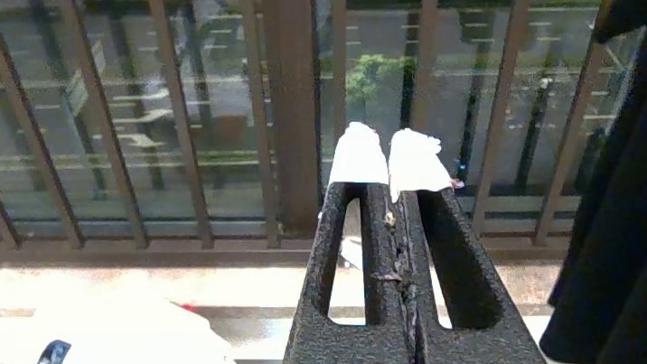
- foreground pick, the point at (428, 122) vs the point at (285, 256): The point at (428, 122).
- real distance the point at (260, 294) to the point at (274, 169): 25.7 centimeters.
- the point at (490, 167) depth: 104.3 centimeters.
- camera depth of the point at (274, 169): 105.4 centimeters.
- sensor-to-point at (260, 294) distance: 114.1 centimeters.
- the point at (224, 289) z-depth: 115.0 centimeters.
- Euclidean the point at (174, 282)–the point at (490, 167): 64.4 centimeters.
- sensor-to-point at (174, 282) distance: 116.5 centimeters.
